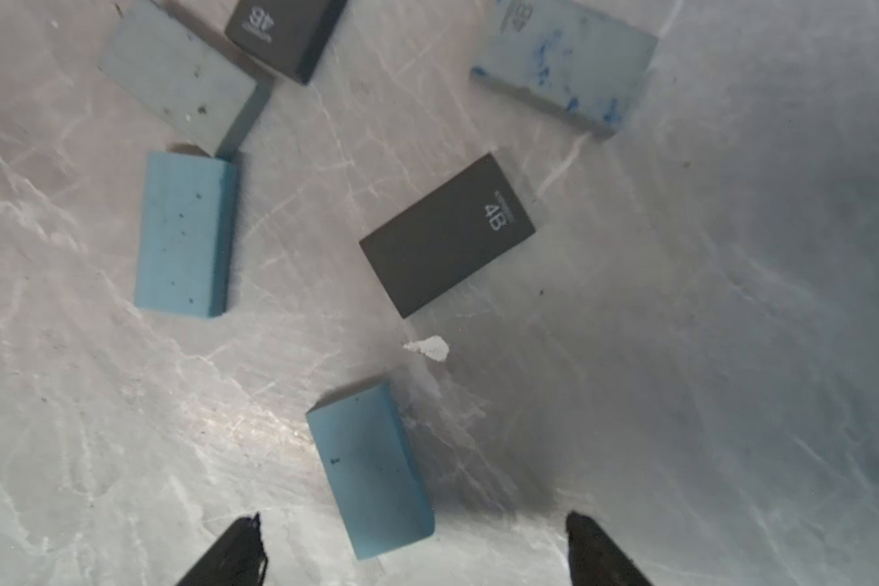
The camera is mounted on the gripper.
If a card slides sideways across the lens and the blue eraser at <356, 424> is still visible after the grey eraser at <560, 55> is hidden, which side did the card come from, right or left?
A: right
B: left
A
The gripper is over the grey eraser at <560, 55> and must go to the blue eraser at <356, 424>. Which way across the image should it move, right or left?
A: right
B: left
B
